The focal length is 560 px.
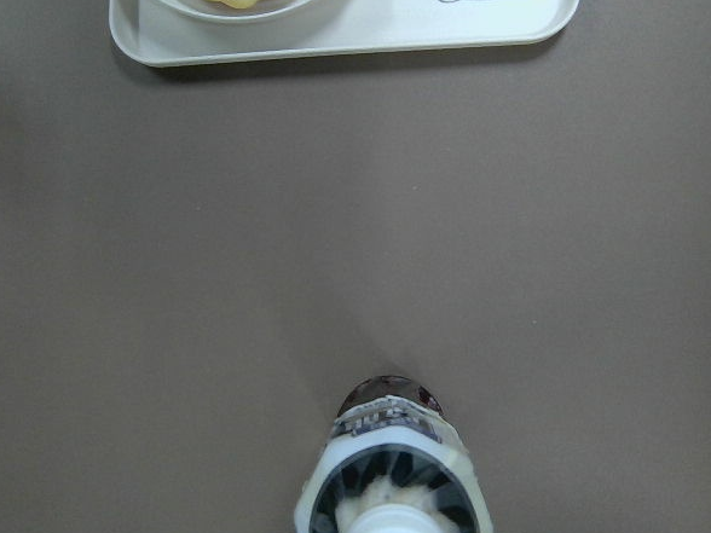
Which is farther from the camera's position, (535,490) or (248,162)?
(248,162)

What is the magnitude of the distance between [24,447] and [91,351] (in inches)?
2.89

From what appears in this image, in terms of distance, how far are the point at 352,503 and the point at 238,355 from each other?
0.201 metres

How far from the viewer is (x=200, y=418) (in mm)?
350

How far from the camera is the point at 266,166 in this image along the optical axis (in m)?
0.363

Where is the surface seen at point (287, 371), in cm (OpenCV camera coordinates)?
(-4.3, 6.6, 34.9)

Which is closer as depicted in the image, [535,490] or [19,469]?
[535,490]

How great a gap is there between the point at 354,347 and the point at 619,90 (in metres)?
0.233

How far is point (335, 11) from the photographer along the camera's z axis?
367 millimetres

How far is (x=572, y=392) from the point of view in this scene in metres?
0.337

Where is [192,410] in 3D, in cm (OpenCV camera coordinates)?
(-10.2, 9.0, 35.1)

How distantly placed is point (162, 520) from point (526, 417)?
0.231 meters

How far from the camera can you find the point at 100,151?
37.1cm

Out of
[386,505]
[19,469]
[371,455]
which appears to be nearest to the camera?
[386,505]

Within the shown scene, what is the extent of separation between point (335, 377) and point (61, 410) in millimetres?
177

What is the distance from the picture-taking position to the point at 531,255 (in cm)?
34.6

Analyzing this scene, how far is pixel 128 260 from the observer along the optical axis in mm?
363

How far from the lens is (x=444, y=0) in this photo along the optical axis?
0.363 metres

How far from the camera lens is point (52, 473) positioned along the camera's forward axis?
0.353 metres

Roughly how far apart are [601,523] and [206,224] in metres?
0.301

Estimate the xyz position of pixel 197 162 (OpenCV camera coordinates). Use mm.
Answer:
(-104, -68, 366)

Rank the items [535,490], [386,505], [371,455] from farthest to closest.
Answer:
[535,490]
[371,455]
[386,505]

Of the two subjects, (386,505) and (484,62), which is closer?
(386,505)
